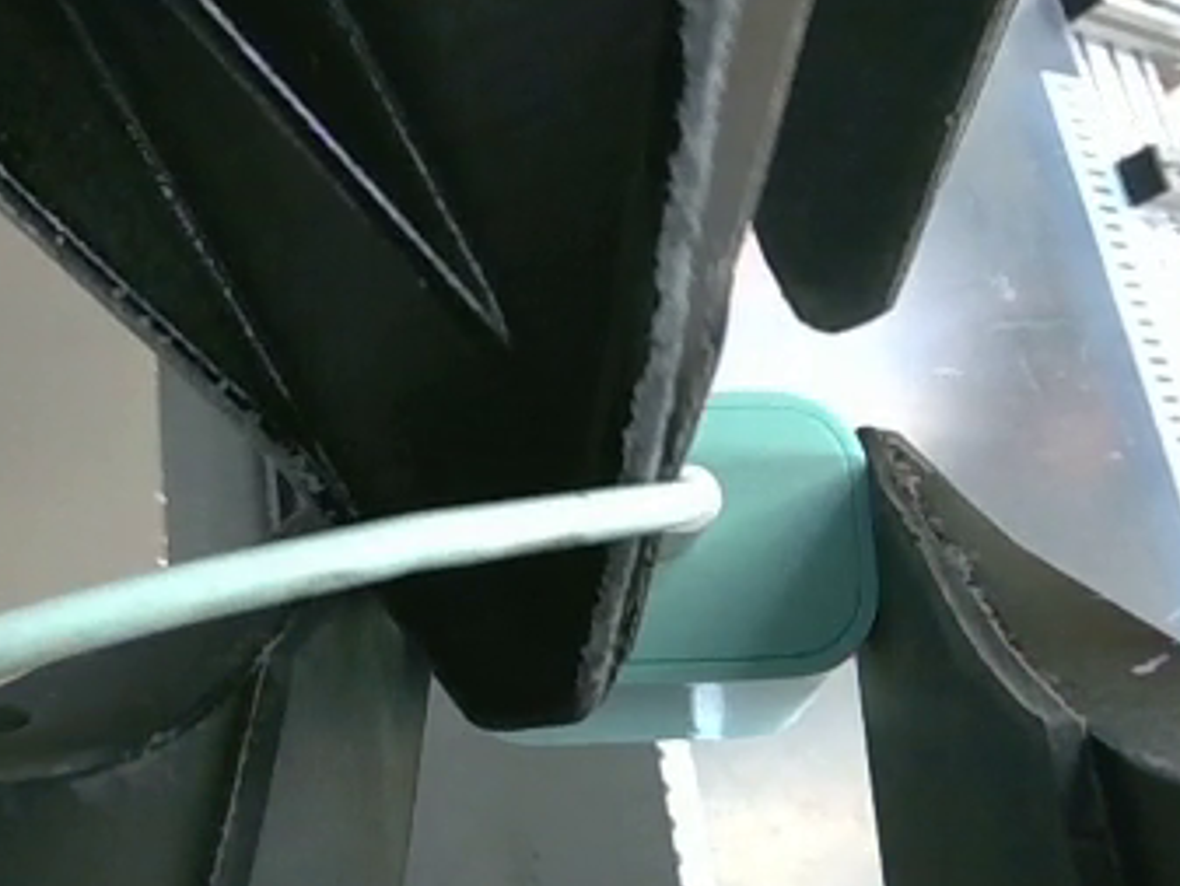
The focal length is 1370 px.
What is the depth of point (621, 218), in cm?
7.9
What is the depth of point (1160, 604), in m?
0.648
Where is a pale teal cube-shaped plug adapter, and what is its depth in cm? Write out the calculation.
Position in the image: (761, 604)
Edges: (661, 740), (843, 420)
Size in the image = √((843 - 661)² + (740 - 420)²) = 368 px
True size ≈ 3.6 cm
Depth = focal length × true size / size in the image = 1370 × 3.6 / 368 = 13.4 cm
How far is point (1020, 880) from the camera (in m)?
0.077
